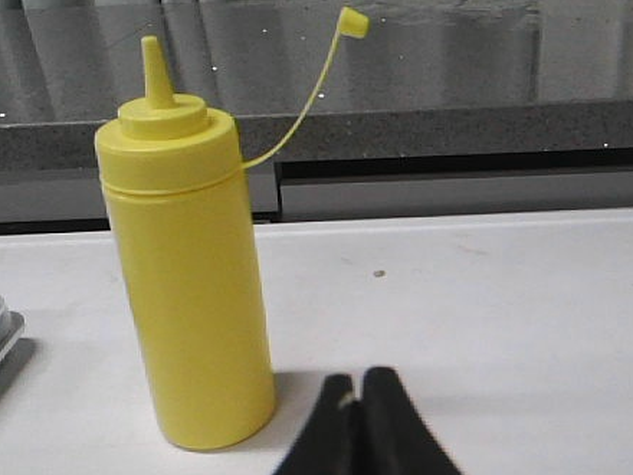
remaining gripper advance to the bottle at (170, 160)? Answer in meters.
about 0.186 meters
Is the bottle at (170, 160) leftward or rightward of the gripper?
left
